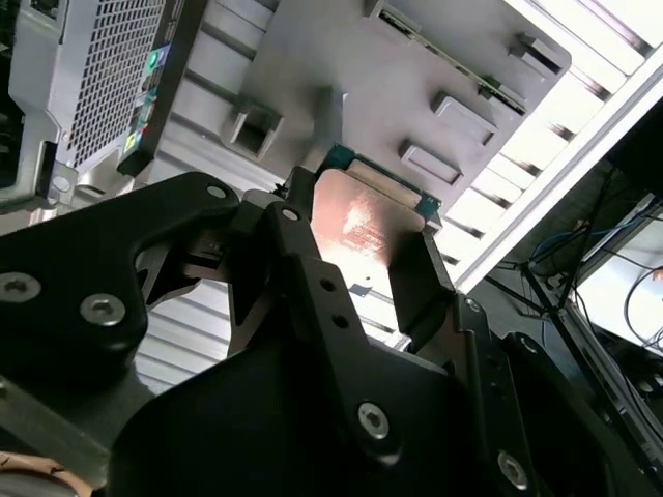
The distance between the lens and the spot at pixel (x=558, y=57) is 29.5 cm.
The spot at pixel (x=115, y=138) is at a depth of 28.7 cm.
The spot at pixel (x=422, y=141) has a depth from the camera of 35.6 cm.
As far as I can tell, the spot at pixel (x=466, y=59) is 31.8 cm from the camera.
